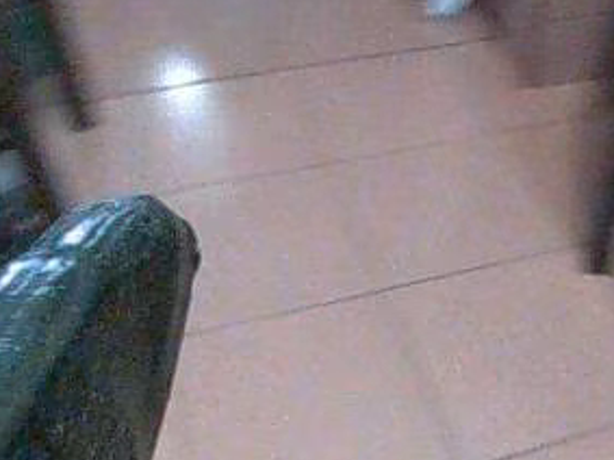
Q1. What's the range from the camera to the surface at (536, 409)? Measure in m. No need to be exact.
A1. ~0.97 meters

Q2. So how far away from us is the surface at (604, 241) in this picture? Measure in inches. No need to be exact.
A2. ~42 inches

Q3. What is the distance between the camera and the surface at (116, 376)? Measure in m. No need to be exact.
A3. ~0.08 meters

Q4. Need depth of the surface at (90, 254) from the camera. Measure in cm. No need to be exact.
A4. ~8 centimeters

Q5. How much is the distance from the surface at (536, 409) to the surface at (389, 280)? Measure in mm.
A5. ~262 millimeters

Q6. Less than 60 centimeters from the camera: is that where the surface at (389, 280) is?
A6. no

